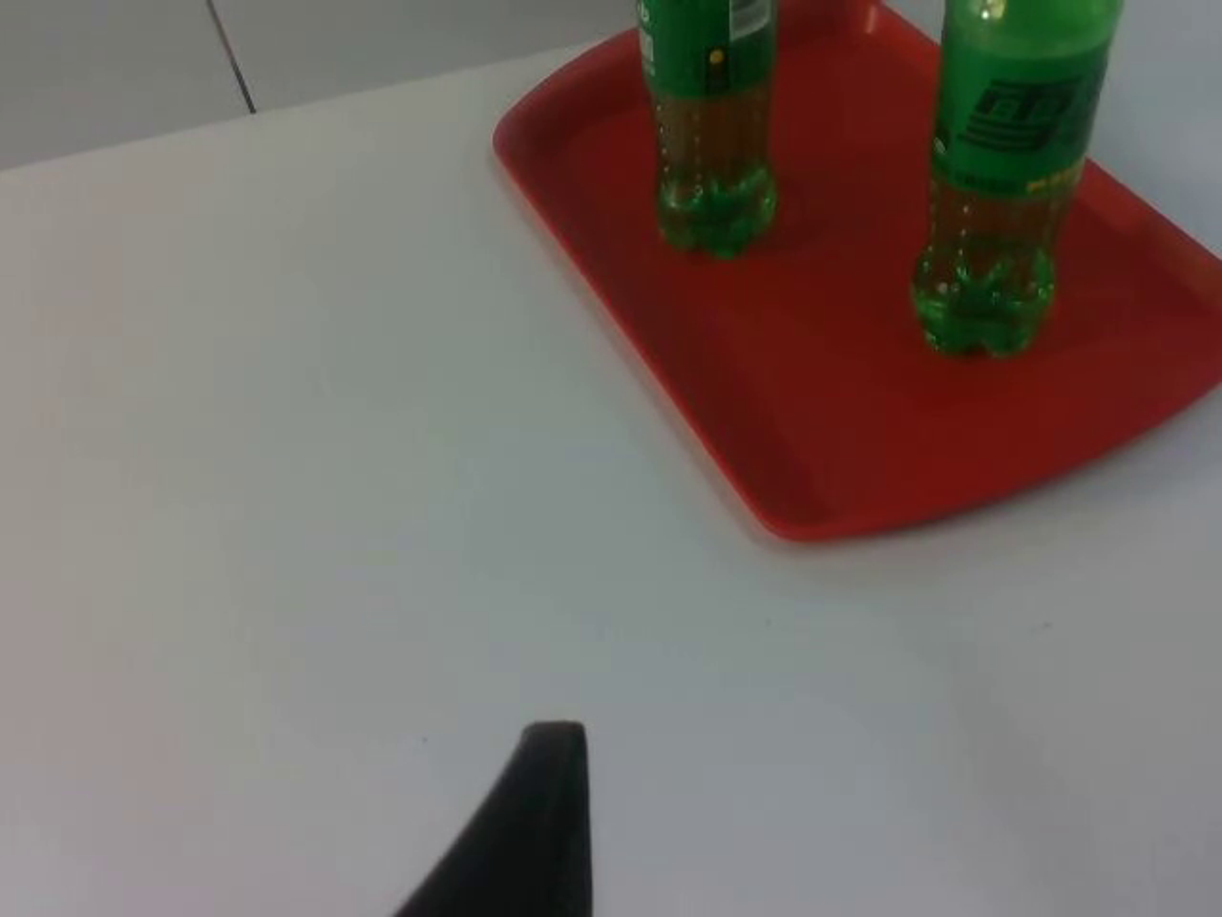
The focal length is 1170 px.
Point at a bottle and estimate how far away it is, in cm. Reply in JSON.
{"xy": [1024, 62], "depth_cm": 41.4}
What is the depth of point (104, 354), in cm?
58.9
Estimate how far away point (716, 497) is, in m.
0.499
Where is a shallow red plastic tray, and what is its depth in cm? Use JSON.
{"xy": [787, 348], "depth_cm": 54.7}
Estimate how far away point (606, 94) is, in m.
0.673
